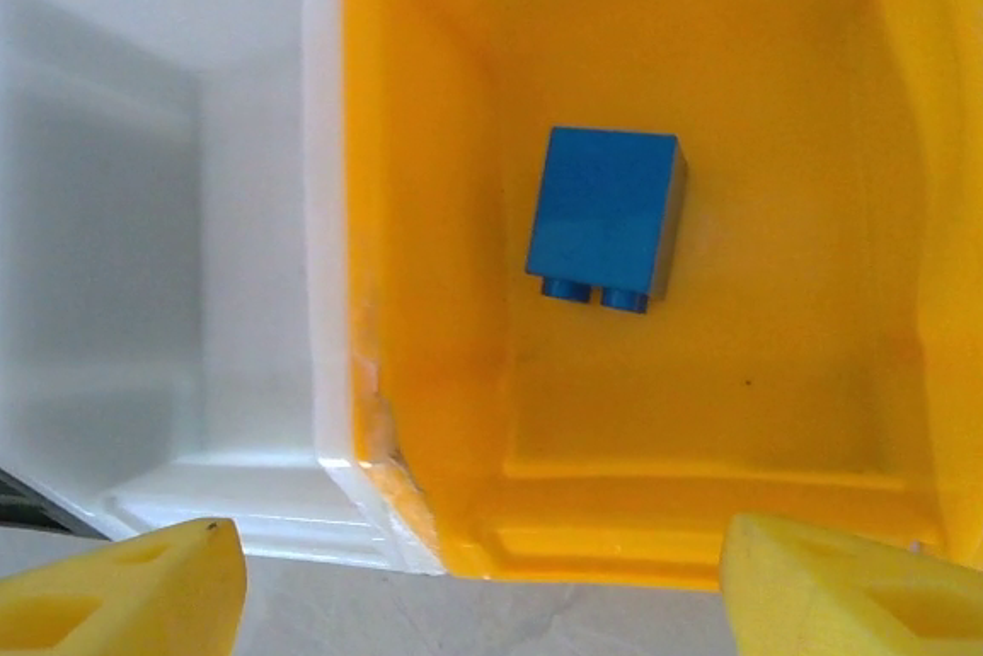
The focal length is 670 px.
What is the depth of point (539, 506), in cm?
16.1
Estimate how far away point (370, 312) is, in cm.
13.7
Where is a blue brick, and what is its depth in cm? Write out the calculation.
Location: (610, 184)
Edge pixels: (594, 287), (622, 131)
Size in pixels = √((622 − 594)² + (287 − 131)²) = 158 px
Real size ≈ 3.9 cm
Distance = focal length × real size ÷ size in pixels = 670 × 3.9 ÷ 158 = 16.5 cm
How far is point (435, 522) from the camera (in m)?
0.153
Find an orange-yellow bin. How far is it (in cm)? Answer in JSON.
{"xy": [823, 36], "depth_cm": 17.7}
